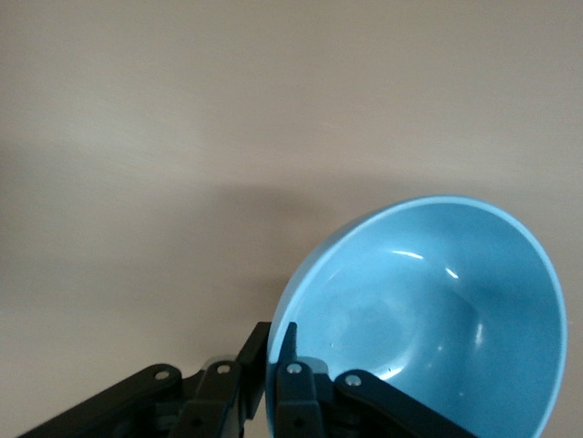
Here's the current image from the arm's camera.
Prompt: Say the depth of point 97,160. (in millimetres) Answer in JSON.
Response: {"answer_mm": 228}

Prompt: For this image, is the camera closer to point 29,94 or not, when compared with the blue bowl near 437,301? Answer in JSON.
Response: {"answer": false}

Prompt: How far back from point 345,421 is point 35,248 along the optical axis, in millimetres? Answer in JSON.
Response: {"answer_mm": 125}

